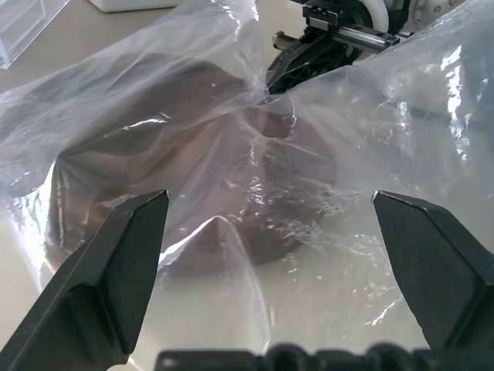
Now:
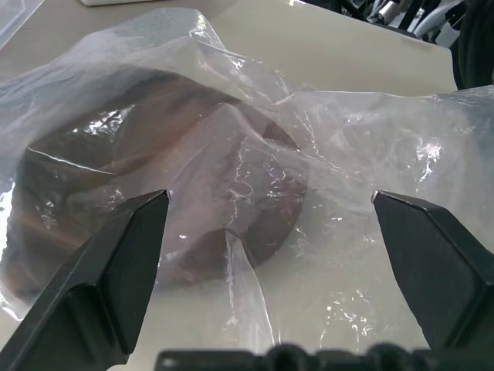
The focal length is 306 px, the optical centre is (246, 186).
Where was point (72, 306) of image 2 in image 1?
on the gripper
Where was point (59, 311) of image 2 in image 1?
on the gripper
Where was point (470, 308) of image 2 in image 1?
on the gripper
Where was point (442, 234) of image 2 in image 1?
on the gripper
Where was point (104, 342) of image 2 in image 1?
on the gripper
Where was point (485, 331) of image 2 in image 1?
on the gripper
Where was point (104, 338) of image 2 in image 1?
on the gripper
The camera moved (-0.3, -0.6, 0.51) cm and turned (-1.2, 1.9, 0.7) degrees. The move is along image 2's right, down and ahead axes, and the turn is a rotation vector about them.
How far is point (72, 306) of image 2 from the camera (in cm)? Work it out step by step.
Match in image 1: it moves with the camera, so can't triangulate
Depth ≈ 5.7 cm
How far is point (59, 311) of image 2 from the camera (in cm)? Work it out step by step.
Match in image 1: it moves with the camera, so can't triangulate
Depth ≈ 5.5 cm
